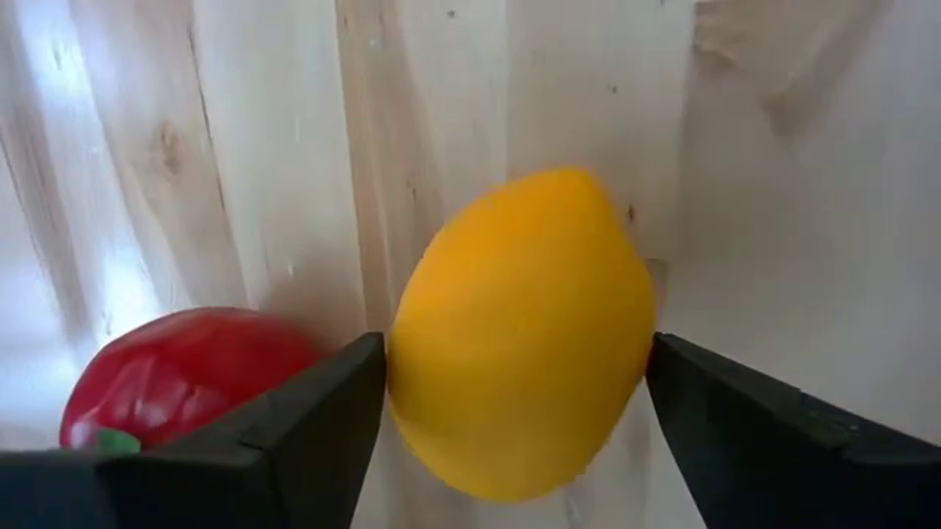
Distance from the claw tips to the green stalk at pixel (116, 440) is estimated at 9.3 cm.
